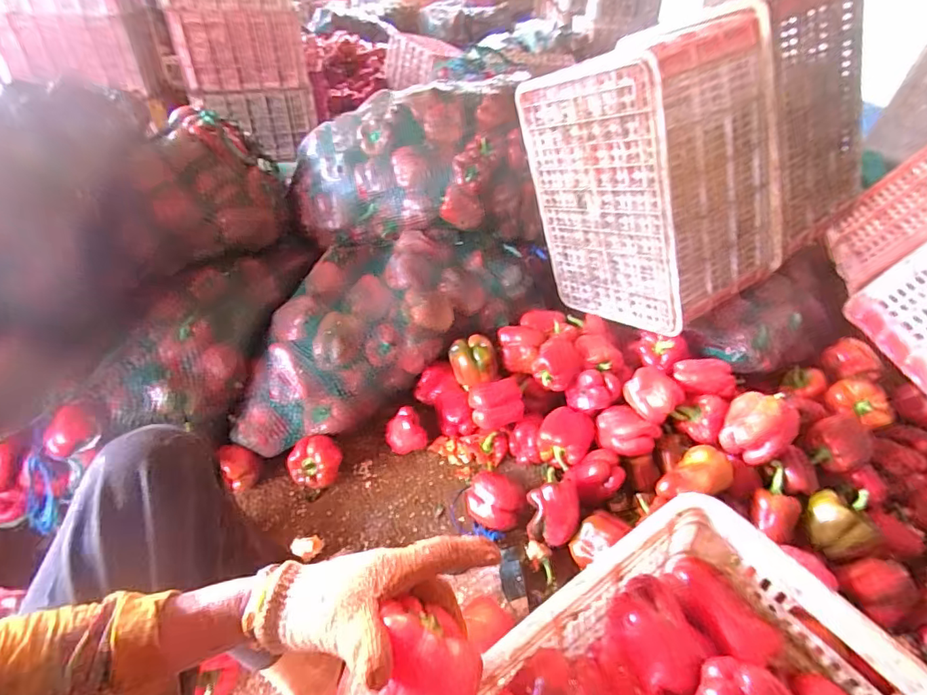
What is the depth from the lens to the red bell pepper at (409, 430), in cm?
100.1
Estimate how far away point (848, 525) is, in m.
0.78
